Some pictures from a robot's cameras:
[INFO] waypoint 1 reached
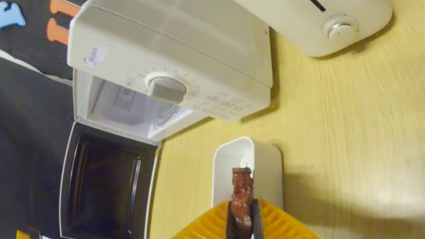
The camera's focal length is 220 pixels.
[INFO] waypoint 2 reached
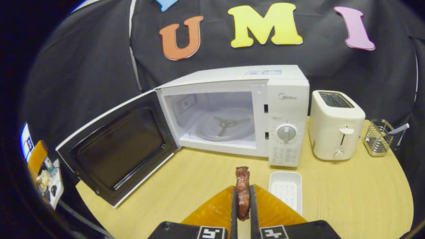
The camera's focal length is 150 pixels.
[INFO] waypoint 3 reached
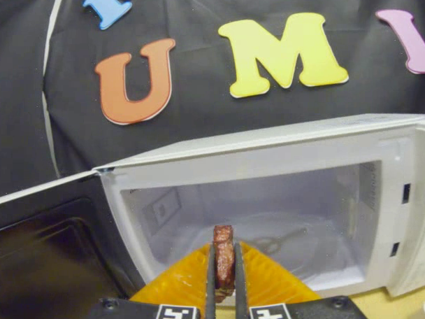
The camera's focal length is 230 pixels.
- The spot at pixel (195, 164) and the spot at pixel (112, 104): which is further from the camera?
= spot at pixel (112, 104)
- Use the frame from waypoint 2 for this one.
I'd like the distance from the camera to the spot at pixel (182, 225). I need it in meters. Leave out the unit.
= 0.063
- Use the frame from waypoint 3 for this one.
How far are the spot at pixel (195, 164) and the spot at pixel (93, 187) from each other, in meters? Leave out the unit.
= 0.115
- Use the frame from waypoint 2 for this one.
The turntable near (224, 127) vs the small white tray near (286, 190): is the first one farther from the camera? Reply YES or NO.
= YES
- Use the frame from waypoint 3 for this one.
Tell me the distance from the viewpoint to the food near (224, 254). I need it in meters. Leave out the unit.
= 0.123
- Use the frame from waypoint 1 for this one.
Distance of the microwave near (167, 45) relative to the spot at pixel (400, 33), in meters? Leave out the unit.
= 0.233
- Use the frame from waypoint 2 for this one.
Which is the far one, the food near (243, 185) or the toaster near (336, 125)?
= toaster
